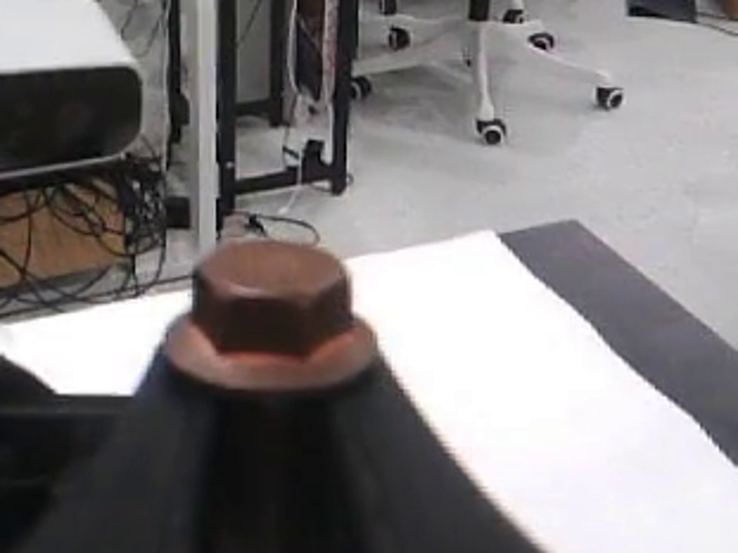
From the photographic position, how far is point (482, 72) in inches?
109.38

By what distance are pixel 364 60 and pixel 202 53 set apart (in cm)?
100.4

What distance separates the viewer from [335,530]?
0.336 feet

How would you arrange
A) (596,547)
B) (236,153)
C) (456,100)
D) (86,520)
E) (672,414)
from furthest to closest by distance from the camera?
(456,100) > (236,153) > (672,414) > (596,547) > (86,520)

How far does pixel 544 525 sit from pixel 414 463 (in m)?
0.534

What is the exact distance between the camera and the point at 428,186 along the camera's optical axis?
8.134 ft

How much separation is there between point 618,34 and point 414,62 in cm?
66.5

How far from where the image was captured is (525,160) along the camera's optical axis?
2590 mm

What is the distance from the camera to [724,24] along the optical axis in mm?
3332

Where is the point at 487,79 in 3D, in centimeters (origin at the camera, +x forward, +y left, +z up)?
(280.4, -28.9, 47.4)

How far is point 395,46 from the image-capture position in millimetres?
3074

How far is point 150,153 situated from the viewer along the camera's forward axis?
7.629 feet

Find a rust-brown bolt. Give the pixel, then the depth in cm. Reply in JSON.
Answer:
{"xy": [269, 304], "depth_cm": 10.4}

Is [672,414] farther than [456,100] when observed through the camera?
No

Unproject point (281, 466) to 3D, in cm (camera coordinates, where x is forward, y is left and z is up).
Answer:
(10.3, 0.8, -1.6)

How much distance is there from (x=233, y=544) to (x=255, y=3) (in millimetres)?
2502

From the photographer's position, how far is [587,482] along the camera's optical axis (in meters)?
0.639
